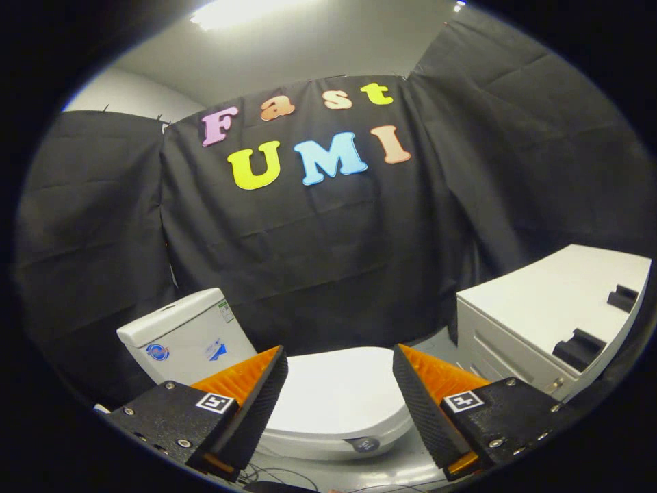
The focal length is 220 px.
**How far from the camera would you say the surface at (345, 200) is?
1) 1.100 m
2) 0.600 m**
1) 1.100 m

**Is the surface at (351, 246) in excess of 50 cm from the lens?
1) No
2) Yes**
2) Yes

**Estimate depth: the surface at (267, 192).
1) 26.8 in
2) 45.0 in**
2) 45.0 in

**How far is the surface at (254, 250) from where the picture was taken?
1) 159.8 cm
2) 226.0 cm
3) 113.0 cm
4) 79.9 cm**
3) 113.0 cm

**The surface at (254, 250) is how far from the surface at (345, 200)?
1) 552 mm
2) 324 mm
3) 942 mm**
1) 552 mm

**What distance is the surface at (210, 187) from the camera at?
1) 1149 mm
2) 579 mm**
1) 1149 mm

